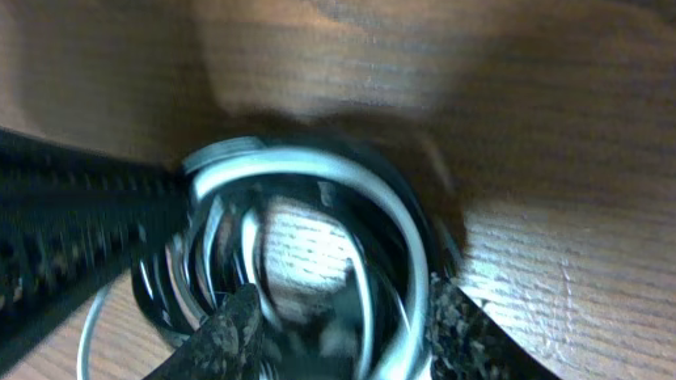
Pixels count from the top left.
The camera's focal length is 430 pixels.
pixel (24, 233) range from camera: 9 cm
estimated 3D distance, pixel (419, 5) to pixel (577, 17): 4 cm
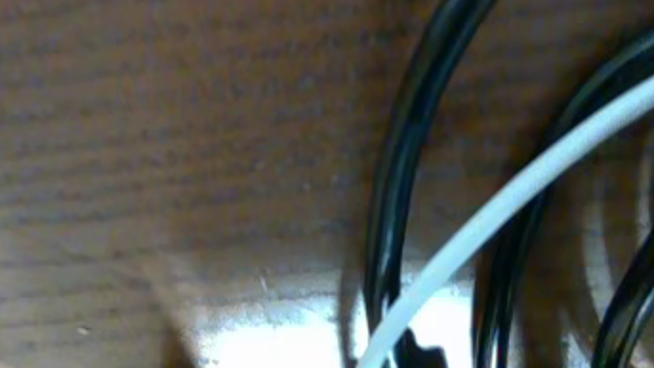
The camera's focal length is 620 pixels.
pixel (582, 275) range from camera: 8 cm
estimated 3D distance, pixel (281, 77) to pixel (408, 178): 2 cm
